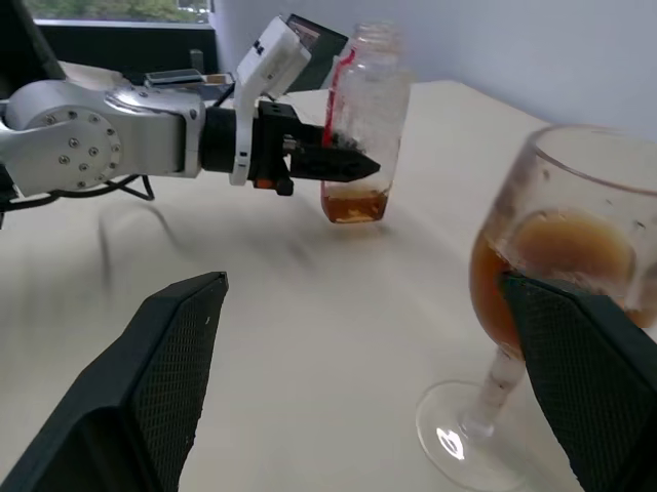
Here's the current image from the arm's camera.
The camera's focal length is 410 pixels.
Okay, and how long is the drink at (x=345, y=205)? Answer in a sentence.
It comes to about 6.1 cm.

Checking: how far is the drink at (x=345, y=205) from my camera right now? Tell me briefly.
About 37.3 cm.

